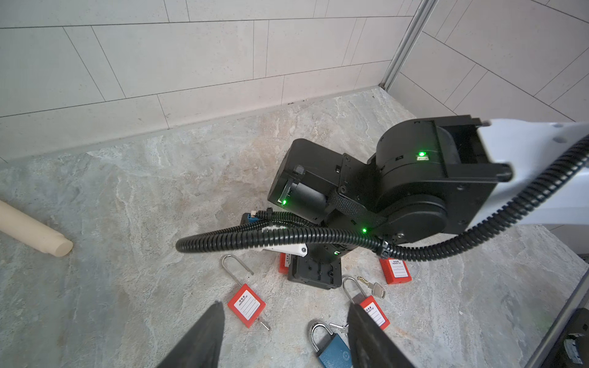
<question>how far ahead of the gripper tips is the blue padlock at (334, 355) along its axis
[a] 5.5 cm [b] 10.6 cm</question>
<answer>b</answer>
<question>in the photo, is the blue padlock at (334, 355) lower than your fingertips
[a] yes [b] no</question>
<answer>a</answer>
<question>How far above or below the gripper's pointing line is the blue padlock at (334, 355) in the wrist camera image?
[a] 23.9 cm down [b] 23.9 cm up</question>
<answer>a</answer>
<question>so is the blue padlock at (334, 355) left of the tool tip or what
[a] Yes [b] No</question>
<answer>b</answer>
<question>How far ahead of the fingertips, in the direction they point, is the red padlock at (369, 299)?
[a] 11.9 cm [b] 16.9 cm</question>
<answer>b</answer>
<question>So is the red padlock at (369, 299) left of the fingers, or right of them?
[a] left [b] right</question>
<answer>b</answer>
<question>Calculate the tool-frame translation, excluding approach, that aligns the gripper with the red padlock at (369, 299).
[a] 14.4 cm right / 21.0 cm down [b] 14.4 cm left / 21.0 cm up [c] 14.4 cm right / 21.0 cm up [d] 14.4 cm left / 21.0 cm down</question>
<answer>a</answer>
